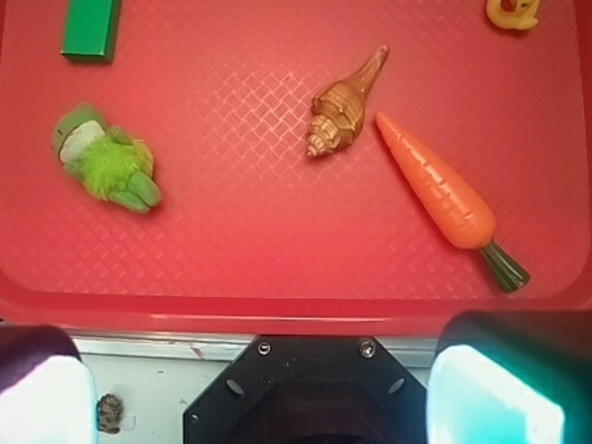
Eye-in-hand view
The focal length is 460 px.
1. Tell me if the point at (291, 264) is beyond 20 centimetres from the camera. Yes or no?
Yes
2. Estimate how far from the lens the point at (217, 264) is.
About 27.3 centimetres
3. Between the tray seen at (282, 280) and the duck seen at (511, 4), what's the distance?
About 22.1 centimetres
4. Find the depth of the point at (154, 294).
About 27.1 centimetres
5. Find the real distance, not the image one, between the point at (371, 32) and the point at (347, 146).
About 7.4 centimetres
